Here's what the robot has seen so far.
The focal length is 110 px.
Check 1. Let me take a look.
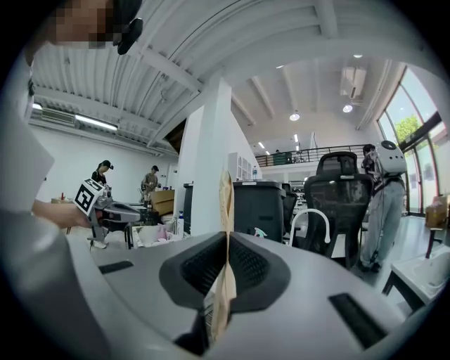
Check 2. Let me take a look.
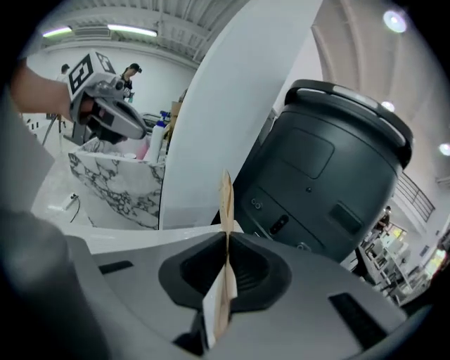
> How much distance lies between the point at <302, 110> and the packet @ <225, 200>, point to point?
roughly 41 centimetres
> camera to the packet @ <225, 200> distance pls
roughly 12 centimetres
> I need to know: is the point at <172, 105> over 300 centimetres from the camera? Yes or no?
no
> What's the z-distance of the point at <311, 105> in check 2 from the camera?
roughly 26 centimetres
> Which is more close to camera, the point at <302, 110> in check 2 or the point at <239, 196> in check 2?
the point at <302, 110> in check 2
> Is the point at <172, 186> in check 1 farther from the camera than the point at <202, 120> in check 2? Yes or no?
yes
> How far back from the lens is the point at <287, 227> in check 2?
roughly 31 centimetres
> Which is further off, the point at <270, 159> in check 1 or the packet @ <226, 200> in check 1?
the point at <270, 159> in check 1
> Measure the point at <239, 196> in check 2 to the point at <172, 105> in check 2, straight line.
roughly 164 centimetres
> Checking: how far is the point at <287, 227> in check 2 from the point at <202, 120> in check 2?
roughly 42 centimetres
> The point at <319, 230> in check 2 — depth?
roughly 24 centimetres
